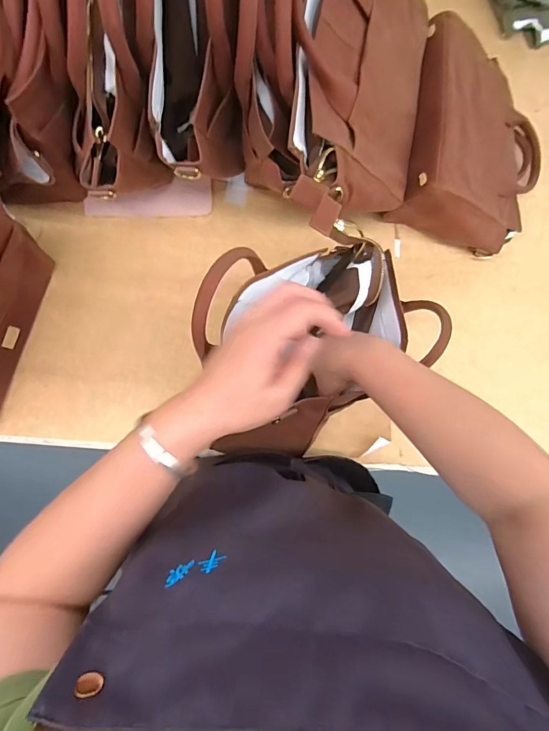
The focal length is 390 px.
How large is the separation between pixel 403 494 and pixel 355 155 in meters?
0.469

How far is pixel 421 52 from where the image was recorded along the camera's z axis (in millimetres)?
509

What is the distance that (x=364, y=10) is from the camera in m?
0.420

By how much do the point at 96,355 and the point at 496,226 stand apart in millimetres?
590

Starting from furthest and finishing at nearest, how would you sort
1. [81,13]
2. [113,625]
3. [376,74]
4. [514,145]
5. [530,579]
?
[514,145], [376,74], [81,13], [530,579], [113,625]

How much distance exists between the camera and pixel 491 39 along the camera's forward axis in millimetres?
656

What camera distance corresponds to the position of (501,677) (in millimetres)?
184

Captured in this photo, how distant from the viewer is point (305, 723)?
150mm

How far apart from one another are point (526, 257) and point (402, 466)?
388mm

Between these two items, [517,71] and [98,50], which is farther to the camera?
[517,71]

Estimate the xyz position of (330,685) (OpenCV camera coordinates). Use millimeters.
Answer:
(23, 133, 163)

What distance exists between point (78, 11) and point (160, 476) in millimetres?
381

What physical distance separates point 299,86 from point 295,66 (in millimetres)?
17

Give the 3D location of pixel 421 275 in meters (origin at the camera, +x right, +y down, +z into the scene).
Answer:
(0.224, -0.137, 0.603)

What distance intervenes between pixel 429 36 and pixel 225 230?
0.360 meters

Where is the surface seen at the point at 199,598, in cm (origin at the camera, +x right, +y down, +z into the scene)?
(-4.0, 12.5, 21.0)

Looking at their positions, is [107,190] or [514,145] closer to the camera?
[107,190]

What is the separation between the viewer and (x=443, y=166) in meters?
0.495

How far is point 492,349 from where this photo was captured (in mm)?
603

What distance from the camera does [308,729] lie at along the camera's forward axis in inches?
5.82

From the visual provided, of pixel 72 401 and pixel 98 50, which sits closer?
pixel 98 50

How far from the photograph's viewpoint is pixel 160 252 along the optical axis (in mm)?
575

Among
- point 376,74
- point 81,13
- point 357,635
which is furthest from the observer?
point 376,74
